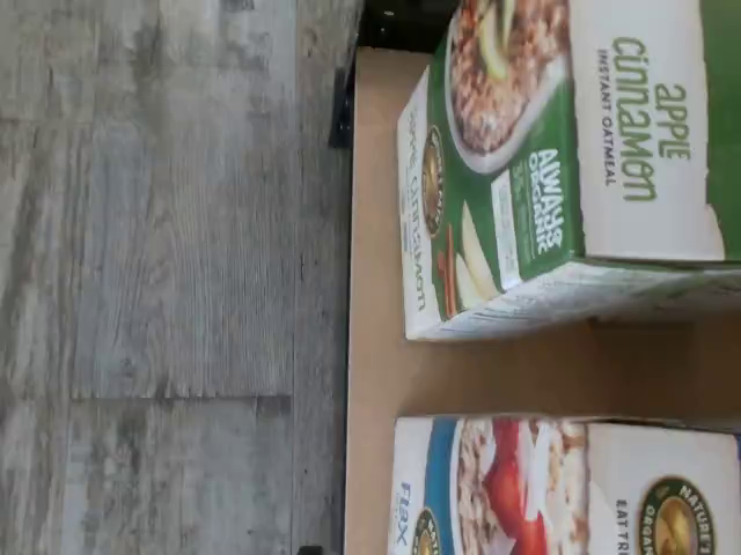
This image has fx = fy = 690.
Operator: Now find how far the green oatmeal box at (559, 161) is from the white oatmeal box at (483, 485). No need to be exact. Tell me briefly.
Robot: It comes to 110 mm.
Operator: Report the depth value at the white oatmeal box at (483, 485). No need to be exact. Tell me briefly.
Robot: The depth is 233 mm.
